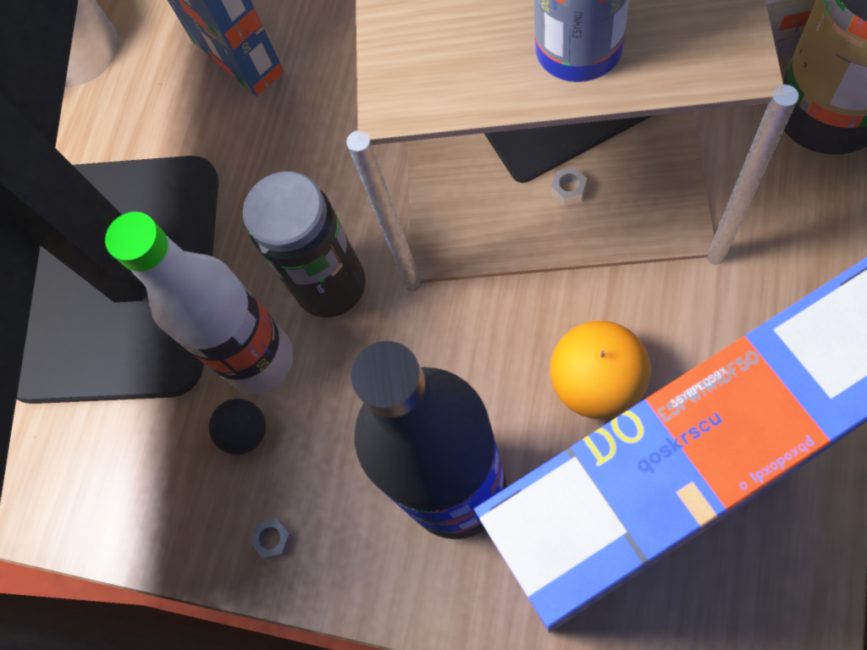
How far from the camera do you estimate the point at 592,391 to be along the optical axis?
610mm

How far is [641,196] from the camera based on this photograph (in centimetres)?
71.2

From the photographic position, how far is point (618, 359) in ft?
2.00

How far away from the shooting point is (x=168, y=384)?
0.70 metres

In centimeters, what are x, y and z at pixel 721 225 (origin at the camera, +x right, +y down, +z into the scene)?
(20.9, -7.2, 63.7)

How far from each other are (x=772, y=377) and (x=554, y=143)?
40.7 cm

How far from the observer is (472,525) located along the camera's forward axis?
1.957 feet

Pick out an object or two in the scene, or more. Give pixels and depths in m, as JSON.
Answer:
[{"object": "bottle", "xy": [425, 440], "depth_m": 0.433}, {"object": "nut", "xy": [572, 178], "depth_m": 0.718}]

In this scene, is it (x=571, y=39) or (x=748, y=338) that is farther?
(x=571, y=39)

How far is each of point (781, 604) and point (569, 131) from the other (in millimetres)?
396

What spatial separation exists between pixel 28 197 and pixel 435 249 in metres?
0.30

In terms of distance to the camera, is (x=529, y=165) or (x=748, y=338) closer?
(x=748, y=338)

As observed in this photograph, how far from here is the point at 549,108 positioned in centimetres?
50.4

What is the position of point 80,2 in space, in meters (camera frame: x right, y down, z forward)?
(-0.311, -0.284, 0.774)

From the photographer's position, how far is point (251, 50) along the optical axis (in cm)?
75.4

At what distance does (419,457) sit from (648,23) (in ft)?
0.94

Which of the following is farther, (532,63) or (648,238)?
(648,238)

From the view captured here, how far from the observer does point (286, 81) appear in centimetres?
80.2
